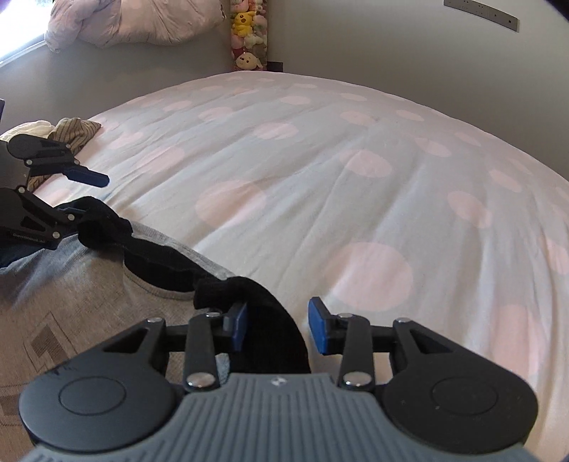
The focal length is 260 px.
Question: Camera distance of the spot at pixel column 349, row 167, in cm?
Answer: About 31.0 cm

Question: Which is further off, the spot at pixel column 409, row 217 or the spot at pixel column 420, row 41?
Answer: The spot at pixel column 420, row 41

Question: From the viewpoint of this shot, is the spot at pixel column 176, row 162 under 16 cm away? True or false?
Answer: False

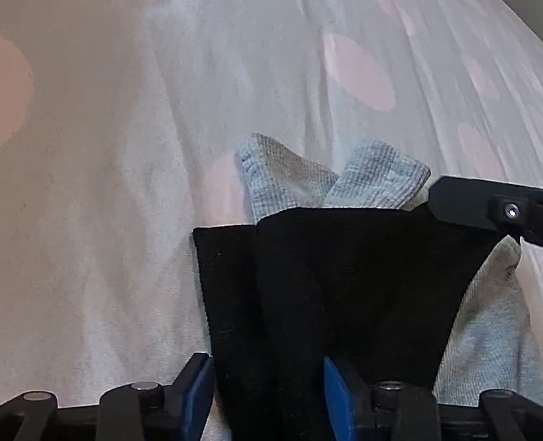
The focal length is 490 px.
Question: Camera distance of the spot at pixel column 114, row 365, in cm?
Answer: About 14.4 cm

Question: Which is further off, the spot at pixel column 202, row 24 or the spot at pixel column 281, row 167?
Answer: The spot at pixel column 202, row 24

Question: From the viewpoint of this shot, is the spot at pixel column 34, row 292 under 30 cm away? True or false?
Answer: True

